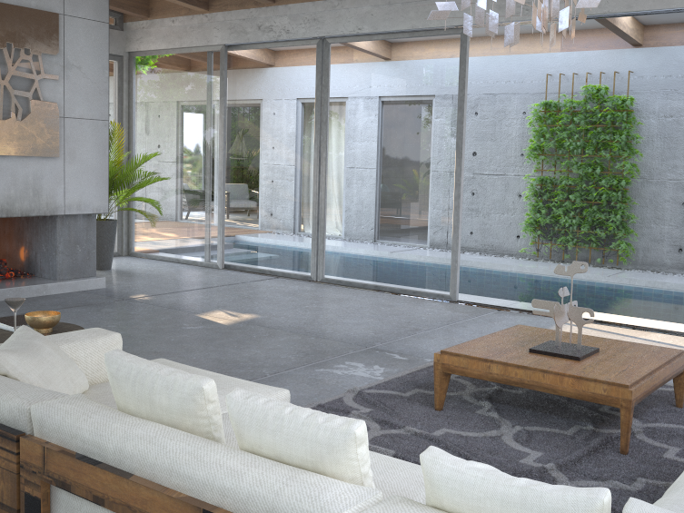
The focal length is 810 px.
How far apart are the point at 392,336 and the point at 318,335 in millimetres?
594

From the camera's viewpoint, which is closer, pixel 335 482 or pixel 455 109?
pixel 335 482

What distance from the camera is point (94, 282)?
8347mm

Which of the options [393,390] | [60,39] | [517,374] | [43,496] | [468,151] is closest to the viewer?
[43,496]

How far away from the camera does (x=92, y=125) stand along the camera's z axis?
813cm

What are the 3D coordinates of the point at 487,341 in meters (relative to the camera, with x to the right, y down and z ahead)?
(0.85, 0.50, 4.71)

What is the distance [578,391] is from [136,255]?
816cm

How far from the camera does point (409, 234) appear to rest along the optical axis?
332 inches

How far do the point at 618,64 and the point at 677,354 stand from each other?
24.7 ft

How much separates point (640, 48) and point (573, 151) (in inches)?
65.2

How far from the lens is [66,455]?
103 inches

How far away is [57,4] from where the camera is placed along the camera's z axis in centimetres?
771

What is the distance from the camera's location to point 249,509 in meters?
2.18

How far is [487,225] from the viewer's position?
1245 cm

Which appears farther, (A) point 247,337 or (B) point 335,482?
(A) point 247,337

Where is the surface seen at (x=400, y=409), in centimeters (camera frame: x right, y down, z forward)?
(33, 85, 452)

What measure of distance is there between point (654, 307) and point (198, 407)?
700 centimetres

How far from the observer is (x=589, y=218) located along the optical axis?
11.2 meters

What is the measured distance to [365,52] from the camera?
8.60 m

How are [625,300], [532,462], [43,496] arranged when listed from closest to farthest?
[43,496], [532,462], [625,300]

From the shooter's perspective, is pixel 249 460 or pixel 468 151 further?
pixel 468 151

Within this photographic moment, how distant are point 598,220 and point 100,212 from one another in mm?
6718

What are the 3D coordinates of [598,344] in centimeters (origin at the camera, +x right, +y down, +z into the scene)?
(151, 52, 470)
